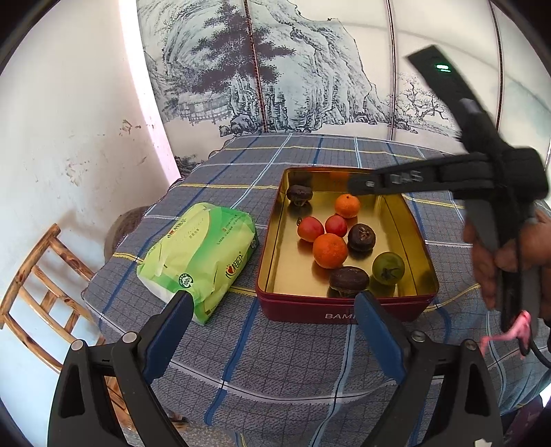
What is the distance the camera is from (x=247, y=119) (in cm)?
74.6

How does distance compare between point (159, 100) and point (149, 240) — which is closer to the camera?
point (149, 240)

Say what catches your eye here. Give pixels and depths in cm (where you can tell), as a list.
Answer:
- green tomato (388, 267): 19.8 cm
- wooden chair (49, 301)
- green tissue packet (200, 258): 20.4 cm

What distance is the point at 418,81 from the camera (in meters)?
0.47

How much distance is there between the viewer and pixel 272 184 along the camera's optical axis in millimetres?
405

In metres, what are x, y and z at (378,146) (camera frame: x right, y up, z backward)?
(0.304, 0.255, -0.525)

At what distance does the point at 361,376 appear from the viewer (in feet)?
0.43

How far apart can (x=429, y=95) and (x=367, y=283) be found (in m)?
0.78

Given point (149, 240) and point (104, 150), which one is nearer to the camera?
point (149, 240)

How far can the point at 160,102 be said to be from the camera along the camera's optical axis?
0.72m

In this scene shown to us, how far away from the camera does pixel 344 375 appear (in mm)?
141

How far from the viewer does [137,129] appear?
0.75m

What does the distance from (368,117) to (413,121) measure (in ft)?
0.60

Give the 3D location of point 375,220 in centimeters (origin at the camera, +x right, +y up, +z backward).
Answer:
(15.5, 2.1, -29.7)

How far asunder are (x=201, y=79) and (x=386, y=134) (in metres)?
0.75

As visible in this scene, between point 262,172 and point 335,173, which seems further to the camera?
point 262,172

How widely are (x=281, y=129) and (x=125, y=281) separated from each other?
0.73 metres

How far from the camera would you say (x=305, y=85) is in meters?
0.61
